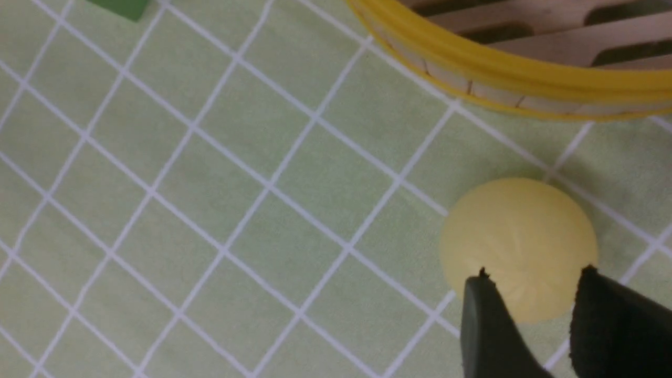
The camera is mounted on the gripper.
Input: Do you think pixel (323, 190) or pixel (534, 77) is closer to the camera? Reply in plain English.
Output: The closer one is pixel (534, 77).
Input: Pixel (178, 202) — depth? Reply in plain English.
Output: 243 millimetres, roughly.
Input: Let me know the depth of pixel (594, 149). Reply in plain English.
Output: I'd say 195 millimetres.
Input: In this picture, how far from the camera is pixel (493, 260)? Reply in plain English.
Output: Looks like 176 millimetres.
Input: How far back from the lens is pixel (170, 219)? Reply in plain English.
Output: Close to 245 millimetres.
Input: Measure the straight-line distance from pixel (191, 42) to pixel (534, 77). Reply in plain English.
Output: Just about 168 millimetres.
